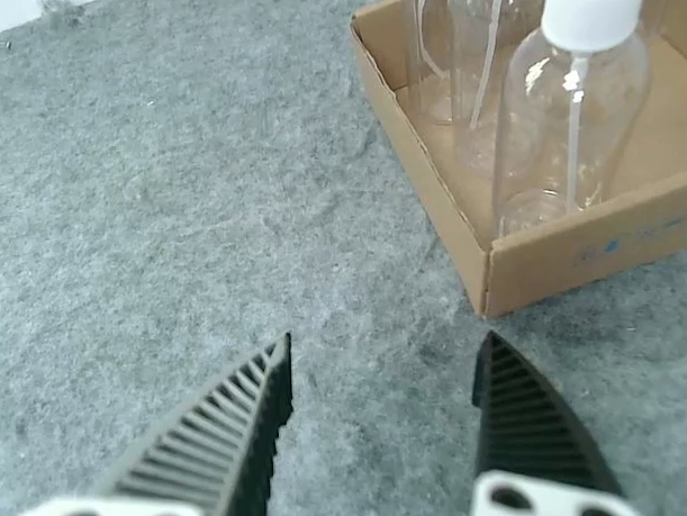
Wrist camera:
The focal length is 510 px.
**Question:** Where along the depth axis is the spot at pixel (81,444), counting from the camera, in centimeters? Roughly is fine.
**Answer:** Looks like 20 centimetres.

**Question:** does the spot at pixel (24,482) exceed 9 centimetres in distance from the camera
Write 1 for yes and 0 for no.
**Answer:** 1

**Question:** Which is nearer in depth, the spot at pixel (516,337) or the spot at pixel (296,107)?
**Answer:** The spot at pixel (516,337) is closer to the camera.

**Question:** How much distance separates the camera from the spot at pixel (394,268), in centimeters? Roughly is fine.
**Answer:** 20 centimetres, roughly.

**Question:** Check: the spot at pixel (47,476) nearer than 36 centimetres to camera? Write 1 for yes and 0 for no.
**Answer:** 1

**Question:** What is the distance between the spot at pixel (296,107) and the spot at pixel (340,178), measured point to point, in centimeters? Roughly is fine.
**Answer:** The distance is about 5 centimetres.

